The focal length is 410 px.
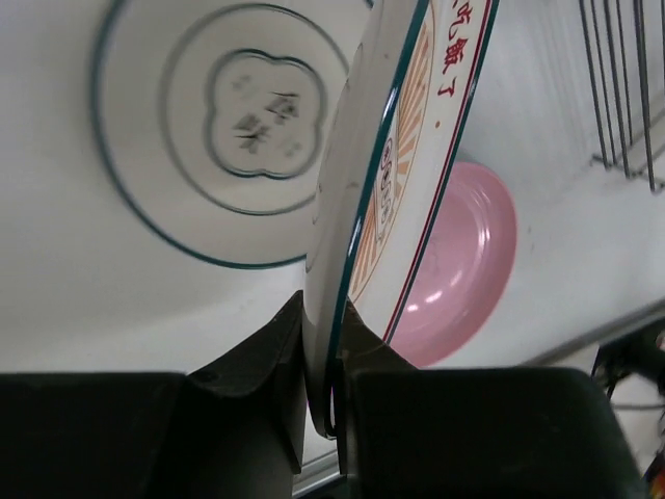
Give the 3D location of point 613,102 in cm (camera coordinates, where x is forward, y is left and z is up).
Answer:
(43.7, -30.2, 16.6)

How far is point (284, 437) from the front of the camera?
0.076 metres

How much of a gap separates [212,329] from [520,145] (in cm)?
33.4

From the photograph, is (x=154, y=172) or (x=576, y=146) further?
(x=576, y=146)

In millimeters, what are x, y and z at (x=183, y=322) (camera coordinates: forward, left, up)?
(305, 115, -51)

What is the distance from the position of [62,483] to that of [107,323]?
289 millimetres

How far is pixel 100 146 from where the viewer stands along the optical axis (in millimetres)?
238

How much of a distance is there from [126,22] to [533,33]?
0.324m

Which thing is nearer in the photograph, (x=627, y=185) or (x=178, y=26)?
(x=178, y=26)

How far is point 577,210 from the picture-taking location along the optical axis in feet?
1.587

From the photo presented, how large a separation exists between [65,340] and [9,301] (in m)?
0.042

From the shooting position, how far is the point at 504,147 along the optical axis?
1.277 feet

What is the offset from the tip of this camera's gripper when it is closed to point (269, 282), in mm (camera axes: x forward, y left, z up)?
(177, 47, -5)

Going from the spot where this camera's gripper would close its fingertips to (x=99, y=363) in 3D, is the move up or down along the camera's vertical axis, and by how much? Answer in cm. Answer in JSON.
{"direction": "down", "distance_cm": 6.1}

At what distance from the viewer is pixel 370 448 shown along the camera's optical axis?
3.0 cm

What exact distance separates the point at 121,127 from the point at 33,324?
14.0cm

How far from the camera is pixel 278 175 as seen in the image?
0.965 ft

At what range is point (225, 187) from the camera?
0.920ft

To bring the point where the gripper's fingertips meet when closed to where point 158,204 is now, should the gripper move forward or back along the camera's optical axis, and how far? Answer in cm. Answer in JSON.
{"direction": "forward", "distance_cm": 11.5}

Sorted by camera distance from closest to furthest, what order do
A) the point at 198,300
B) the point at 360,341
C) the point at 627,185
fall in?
the point at 360,341 < the point at 198,300 < the point at 627,185

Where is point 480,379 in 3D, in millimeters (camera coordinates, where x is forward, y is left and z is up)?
(33, -12, -10)

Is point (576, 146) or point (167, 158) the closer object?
point (167, 158)

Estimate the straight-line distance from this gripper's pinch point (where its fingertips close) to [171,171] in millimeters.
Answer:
165

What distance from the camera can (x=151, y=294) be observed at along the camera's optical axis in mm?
286

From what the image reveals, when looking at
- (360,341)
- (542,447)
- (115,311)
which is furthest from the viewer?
(115,311)

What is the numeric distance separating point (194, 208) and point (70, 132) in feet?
0.269

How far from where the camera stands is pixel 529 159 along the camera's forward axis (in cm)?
41.2
